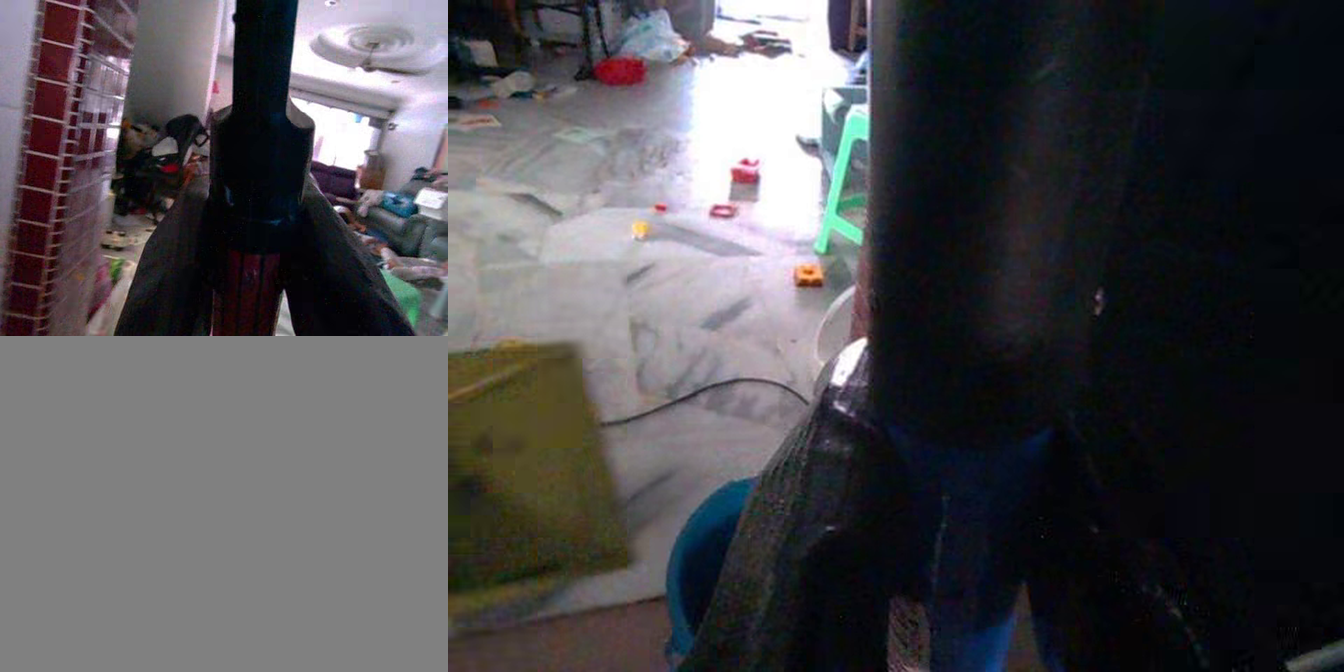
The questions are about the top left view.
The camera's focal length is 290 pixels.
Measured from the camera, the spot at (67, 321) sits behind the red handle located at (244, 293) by 44.9cm.
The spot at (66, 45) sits 37.1cm from the camera.
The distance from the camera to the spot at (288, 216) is 6.4cm.
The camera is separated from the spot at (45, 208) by 41.0cm.
